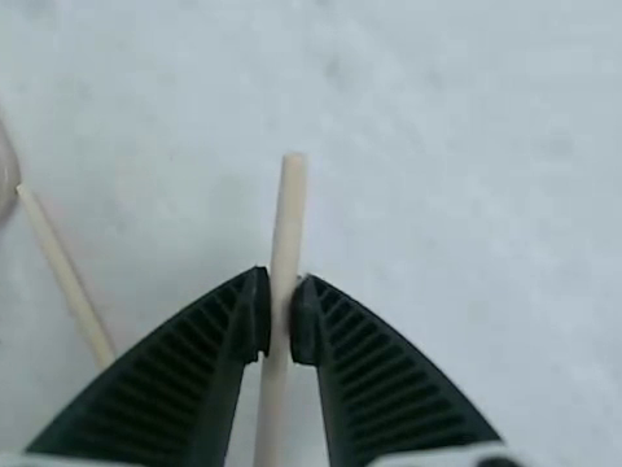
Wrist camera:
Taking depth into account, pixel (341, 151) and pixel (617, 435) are ten centimetres apart.
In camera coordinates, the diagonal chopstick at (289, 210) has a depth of fifteen centimetres.
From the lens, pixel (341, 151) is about sixteen centimetres away.
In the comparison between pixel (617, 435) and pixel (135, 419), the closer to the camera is pixel (135, 419).
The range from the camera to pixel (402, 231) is sixteen centimetres.
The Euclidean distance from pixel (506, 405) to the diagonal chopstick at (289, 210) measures eight centimetres.
